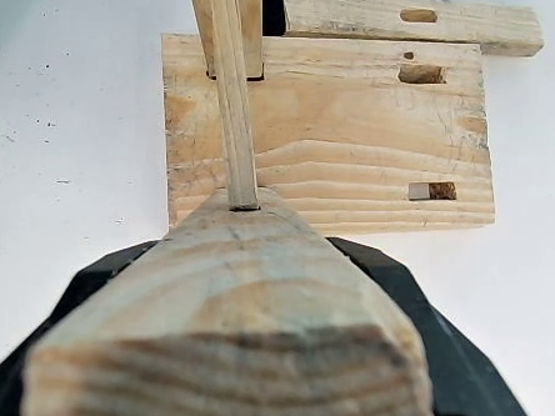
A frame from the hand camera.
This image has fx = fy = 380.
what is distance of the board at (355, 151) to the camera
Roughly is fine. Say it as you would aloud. One hundred eighty-nine millimetres.
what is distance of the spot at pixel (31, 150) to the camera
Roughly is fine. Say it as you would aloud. Two hundred fifty-one millimetres.
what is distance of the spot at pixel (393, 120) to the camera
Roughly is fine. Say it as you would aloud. One hundred ninety-seven millimetres.
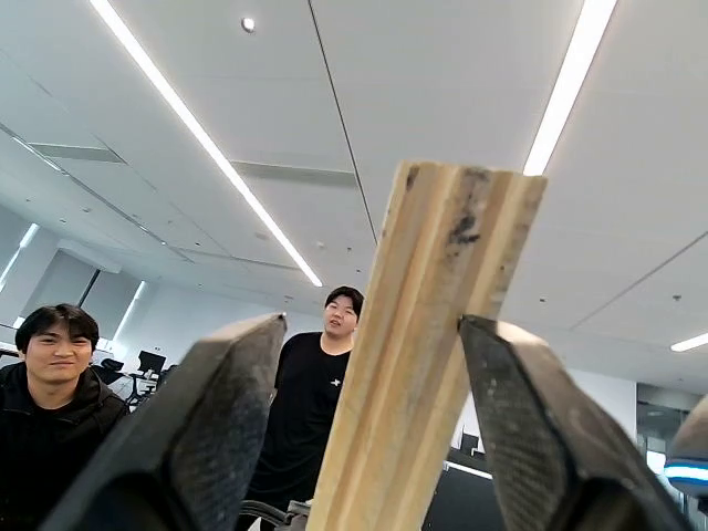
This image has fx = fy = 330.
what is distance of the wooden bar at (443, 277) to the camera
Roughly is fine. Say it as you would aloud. Ninety-eight millimetres.
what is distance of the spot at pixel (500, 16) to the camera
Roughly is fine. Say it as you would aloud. One thousand two hundred twelve millimetres.
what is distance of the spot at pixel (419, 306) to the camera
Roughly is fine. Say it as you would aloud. Ninety-eight millimetres.
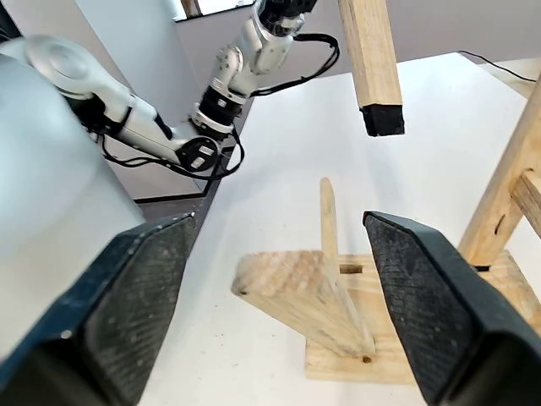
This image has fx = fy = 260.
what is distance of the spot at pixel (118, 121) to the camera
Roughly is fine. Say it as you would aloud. Three hundred forty-five millimetres.
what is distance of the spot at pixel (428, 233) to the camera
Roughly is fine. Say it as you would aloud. Sixty-nine millimetres.
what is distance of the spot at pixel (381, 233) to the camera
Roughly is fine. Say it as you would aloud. Eighty-nine millimetres.
